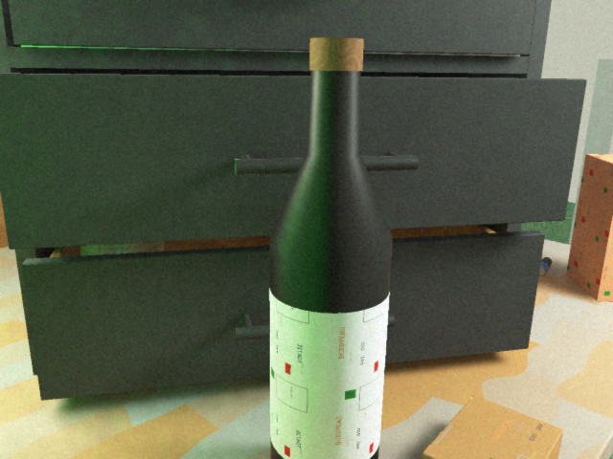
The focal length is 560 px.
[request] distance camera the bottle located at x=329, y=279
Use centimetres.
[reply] 31.3 cm
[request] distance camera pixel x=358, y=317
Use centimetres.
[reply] 32.4 cm
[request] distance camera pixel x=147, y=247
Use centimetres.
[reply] 53.6 cm
